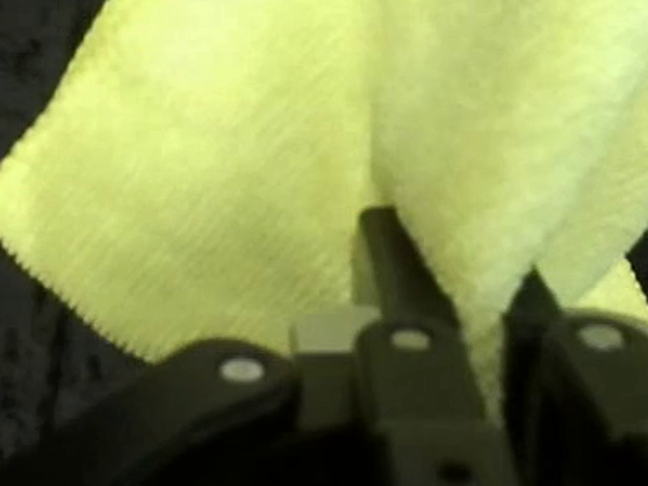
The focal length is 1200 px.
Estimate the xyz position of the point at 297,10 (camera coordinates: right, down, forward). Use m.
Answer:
(-0.004, -0.032, 0.161)

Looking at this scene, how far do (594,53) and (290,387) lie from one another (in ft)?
0.171

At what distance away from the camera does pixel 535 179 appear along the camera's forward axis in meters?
0.141

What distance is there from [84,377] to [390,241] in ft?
0.655

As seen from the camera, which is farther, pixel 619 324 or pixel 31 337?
pixel 31 337

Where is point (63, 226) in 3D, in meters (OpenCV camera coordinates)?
(-0.037, -0.002, 0.169)

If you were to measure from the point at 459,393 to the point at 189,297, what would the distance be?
0.204ft

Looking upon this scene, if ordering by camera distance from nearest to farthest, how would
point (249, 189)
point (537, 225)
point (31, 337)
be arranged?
1. point (537, 225)
2. point (249, 189)
3. point (31, 337)

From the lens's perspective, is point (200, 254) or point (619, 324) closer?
point (619, 324)

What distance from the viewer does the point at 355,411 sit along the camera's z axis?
0.406 ft

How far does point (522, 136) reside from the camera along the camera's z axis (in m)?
0.141

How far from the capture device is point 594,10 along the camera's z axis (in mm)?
137

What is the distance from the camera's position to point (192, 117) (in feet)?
0.539

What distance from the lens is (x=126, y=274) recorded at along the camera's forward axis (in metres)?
0.172

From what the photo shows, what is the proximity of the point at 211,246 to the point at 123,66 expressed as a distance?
2.8 centimetres

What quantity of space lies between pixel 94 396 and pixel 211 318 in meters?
0.174

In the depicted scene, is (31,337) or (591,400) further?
(31,337)

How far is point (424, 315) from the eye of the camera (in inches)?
5.47

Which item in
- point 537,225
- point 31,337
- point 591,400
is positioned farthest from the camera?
point 31,337

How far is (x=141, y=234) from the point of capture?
6.68 inches

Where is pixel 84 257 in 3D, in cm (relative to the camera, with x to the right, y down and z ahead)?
(-3.5, 0.2, 17.1)

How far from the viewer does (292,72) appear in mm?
163

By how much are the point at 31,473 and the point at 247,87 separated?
7.3cm
